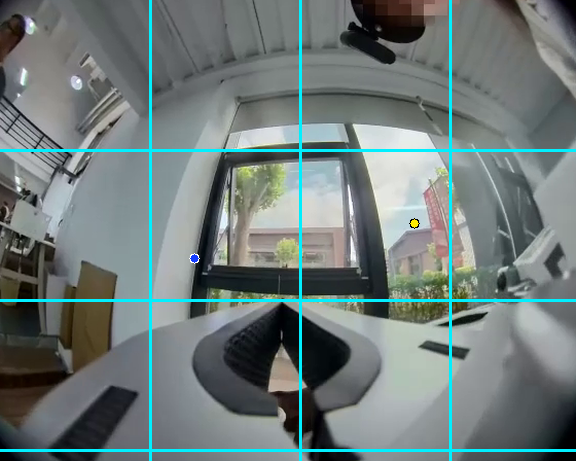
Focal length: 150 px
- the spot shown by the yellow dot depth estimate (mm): 765
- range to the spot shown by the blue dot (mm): 736
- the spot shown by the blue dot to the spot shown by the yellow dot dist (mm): 1230
